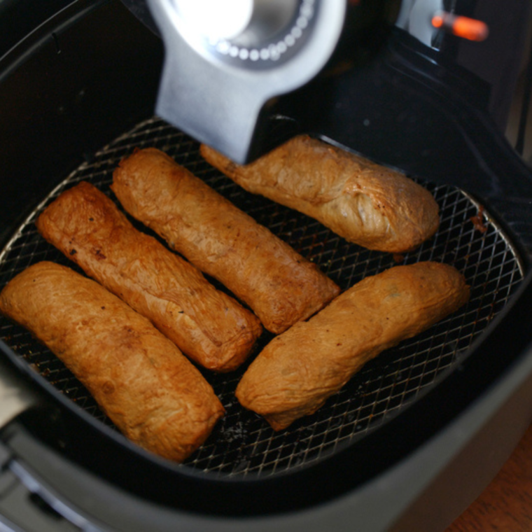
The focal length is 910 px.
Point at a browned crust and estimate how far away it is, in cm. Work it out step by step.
Location: (339, 192)
Edges: (202, 145), (437, 225)
Apparent span = √((437 − 202)² + (225 − 145)²) = 248 px
Actual span ≈ 10.5 cm
Distance = focal length × actual span / apparent span = 910 × 10.5 / 248 = 38.5 cm
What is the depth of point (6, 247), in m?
0.40
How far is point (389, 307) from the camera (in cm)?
36.5
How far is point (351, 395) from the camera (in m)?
0.37
